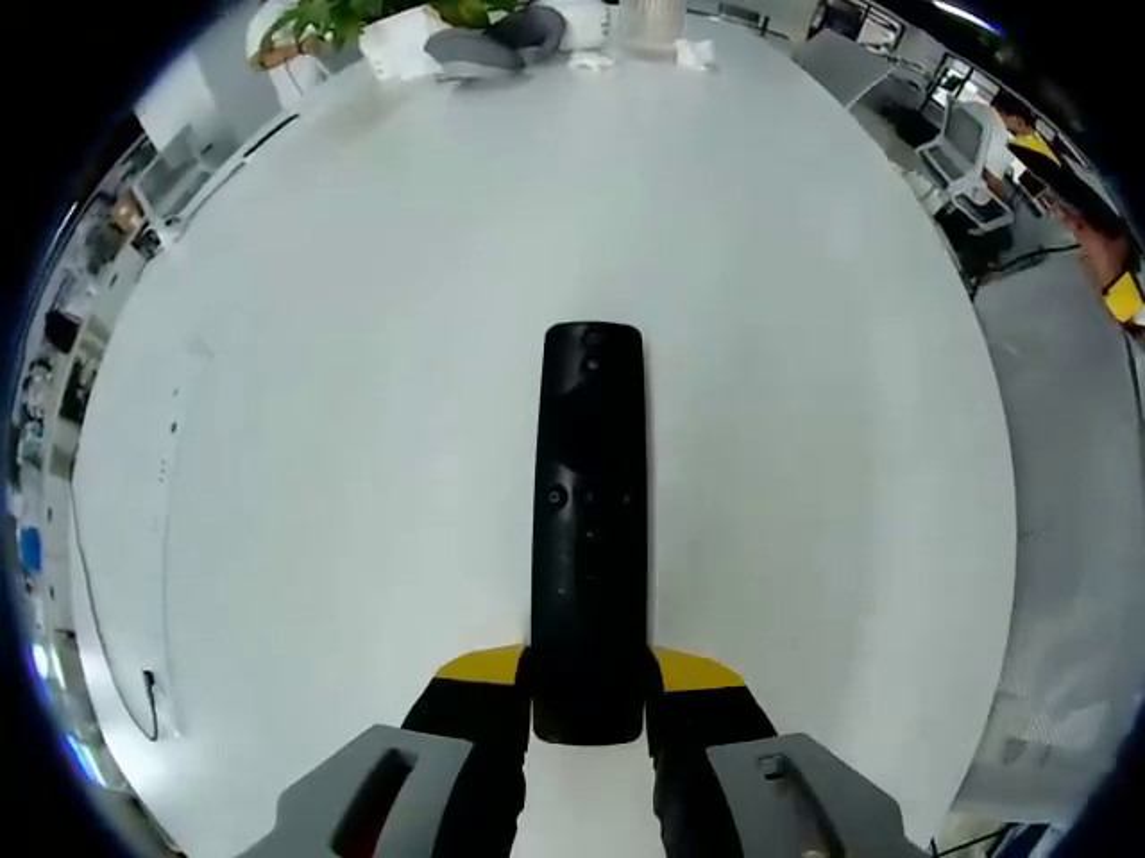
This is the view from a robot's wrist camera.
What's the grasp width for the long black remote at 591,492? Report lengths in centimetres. I'd estimate 3.4 cm.
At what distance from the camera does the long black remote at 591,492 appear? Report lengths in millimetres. 113 mm.
